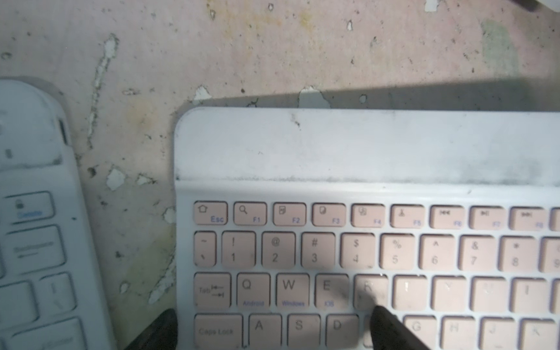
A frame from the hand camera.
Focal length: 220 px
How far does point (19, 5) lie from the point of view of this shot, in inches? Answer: Around 3.0 in.
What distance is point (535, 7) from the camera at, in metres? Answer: Roughly 0.151 m from the viewpoint.
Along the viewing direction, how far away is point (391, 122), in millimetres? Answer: Estimated at 91 mm.
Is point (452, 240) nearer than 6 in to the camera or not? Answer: yes
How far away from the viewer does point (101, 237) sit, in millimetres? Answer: Approximately 85 mm.
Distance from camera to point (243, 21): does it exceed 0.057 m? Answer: yes
